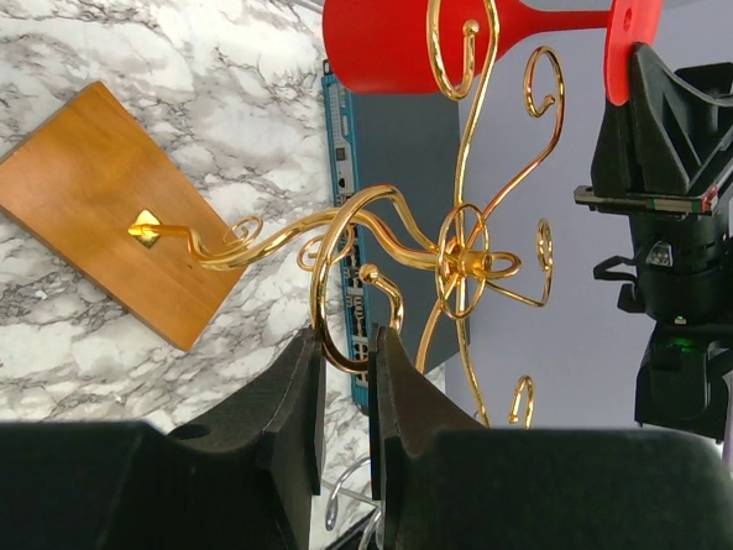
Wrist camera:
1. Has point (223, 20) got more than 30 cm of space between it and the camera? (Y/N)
Y
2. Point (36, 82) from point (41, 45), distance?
around 2.9 cm
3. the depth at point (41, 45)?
around 37.0 cm
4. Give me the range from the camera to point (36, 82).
around 36.8 cm
